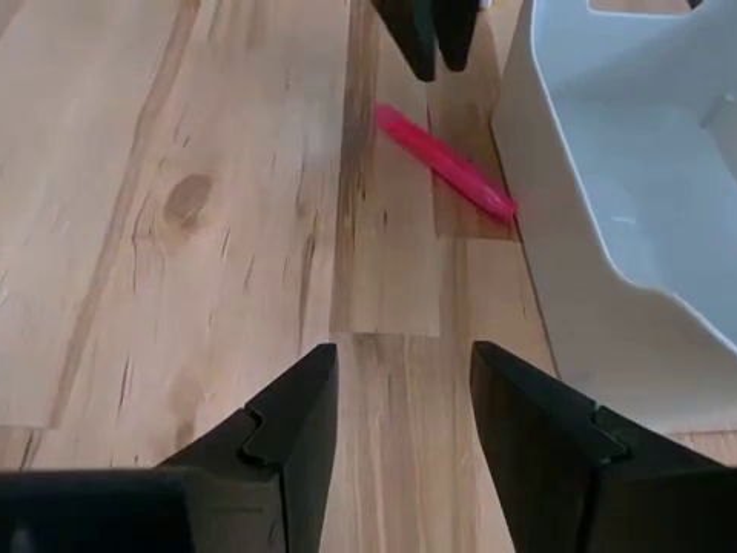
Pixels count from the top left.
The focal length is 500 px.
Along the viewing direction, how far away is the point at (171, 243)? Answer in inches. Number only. 8.0
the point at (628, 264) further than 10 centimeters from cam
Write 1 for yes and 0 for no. 1
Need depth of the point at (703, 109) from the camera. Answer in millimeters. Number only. 282
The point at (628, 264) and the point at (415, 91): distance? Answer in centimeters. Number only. 14.1
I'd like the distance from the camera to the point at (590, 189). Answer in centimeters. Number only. 24.4
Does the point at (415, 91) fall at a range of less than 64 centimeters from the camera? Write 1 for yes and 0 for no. 1
